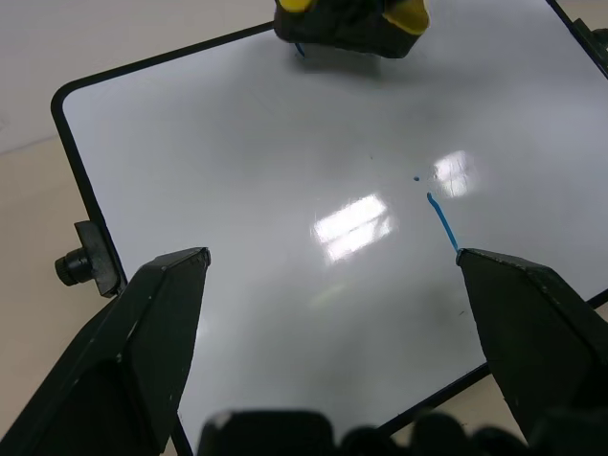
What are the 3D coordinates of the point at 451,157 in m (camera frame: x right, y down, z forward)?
(0.073, -0.035, 0.186)

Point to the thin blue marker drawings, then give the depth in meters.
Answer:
(443,221), 0.175 meters

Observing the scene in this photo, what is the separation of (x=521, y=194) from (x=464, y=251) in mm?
101

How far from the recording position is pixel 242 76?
189mm

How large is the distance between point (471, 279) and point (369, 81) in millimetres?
130

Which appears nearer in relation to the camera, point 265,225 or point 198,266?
point 198,266

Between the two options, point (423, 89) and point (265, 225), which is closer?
point (265, 225)

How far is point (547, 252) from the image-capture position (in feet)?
0.57

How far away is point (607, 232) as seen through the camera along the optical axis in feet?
0.60

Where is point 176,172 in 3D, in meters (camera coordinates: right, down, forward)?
(-0.058, -0.025, 0.170)

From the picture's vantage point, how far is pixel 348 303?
0.16 metres

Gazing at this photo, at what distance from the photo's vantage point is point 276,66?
19.2 cm

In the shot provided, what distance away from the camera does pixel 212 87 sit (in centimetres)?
18.5

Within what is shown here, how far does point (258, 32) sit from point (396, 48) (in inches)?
2.93

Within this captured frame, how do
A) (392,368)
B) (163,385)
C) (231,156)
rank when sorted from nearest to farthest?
(163,385) → (392,368) → (231,156)

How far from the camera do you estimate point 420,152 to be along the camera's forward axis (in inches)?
7.27

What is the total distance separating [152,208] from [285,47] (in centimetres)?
10.7

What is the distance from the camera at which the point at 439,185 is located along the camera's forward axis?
180 millimetres
